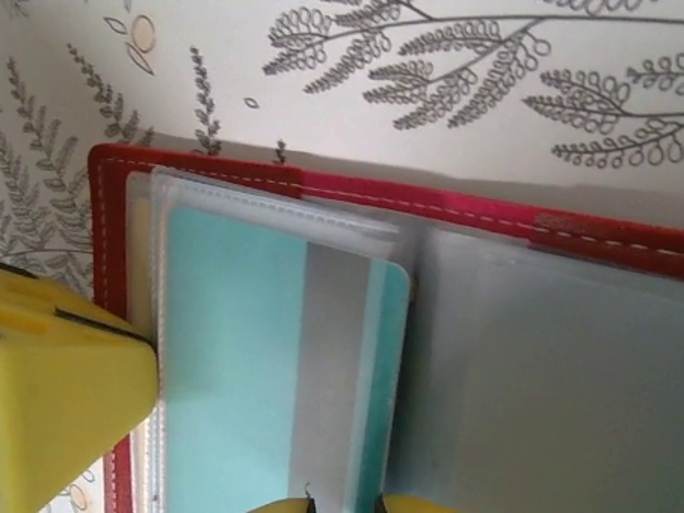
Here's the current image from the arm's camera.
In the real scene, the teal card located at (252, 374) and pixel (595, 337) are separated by 6.1 cm, point to point.
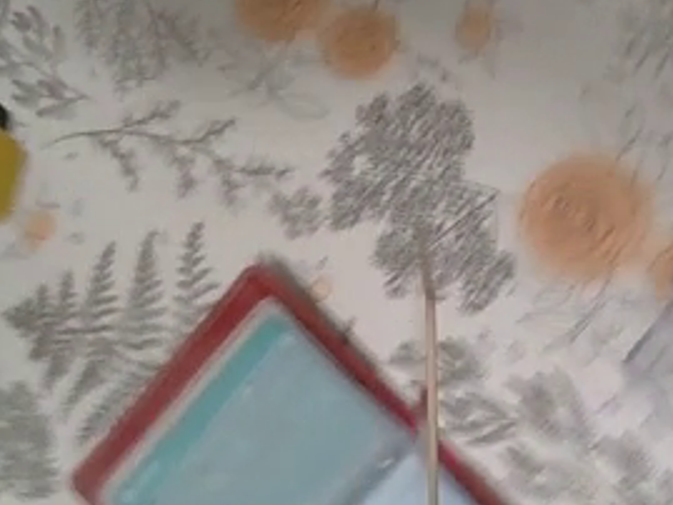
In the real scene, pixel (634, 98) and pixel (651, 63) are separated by 1.3 cm, point to point.
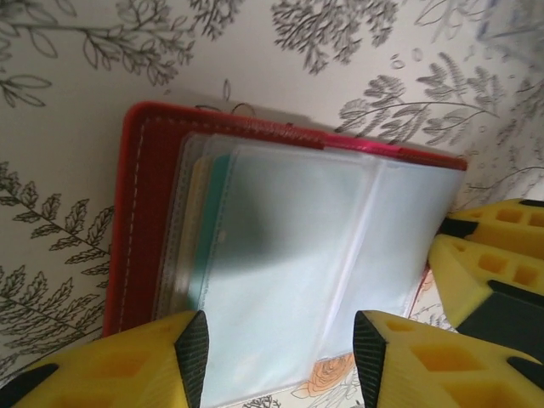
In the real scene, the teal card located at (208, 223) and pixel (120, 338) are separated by 3.4 cm, point to point.
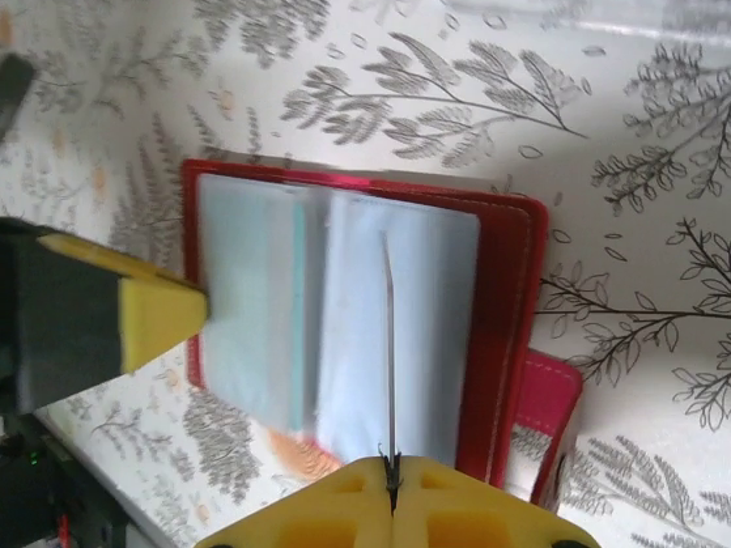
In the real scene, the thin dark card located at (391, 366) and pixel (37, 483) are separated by 34.0 cm, point to point.
